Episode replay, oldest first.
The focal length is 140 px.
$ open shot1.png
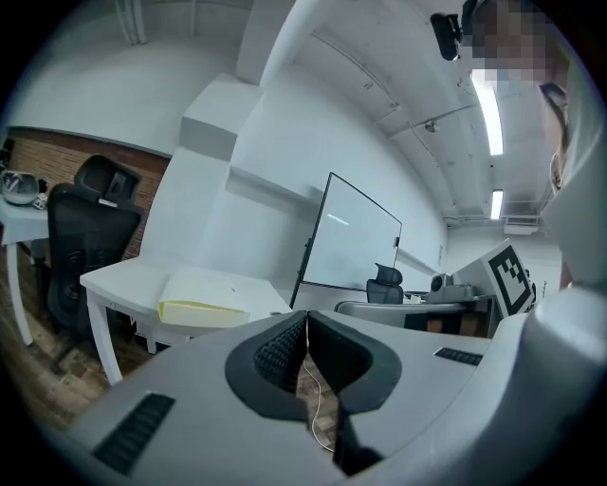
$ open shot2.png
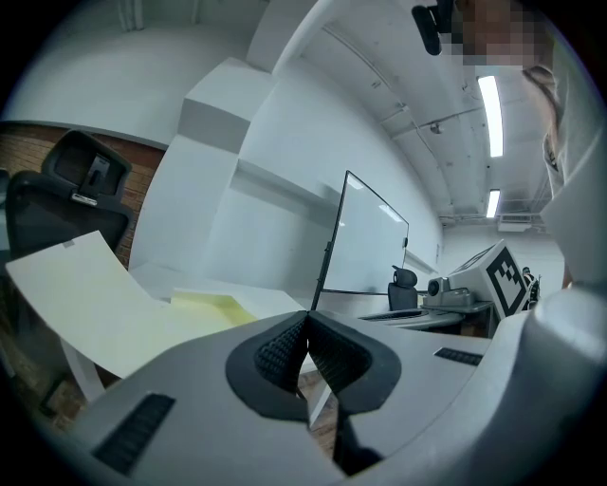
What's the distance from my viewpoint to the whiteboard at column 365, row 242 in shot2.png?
~111.5 cm
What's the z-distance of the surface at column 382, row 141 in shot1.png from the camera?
~168.4 cm
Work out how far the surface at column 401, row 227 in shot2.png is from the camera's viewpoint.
~145.7 cm
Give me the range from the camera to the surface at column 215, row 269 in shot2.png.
~83.9 cm
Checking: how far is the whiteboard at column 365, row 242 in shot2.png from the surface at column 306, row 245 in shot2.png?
~48.5 cm
